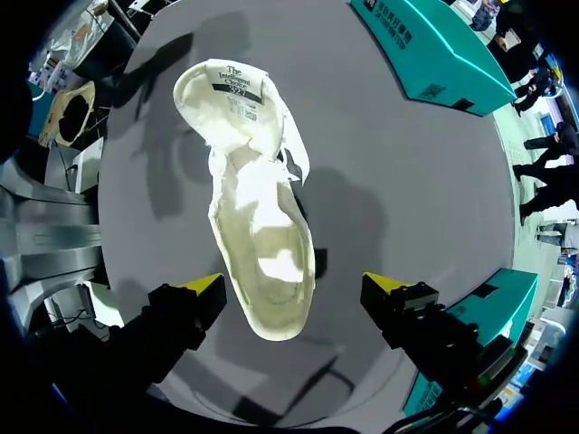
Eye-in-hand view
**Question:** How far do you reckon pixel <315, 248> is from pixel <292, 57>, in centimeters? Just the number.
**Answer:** 31.4

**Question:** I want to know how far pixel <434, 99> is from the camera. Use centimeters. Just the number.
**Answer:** 23.9

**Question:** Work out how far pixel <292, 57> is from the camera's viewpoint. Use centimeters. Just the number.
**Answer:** 25.7

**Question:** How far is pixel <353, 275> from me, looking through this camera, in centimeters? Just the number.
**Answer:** 24.1

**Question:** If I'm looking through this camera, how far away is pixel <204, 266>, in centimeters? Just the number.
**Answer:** 23.7

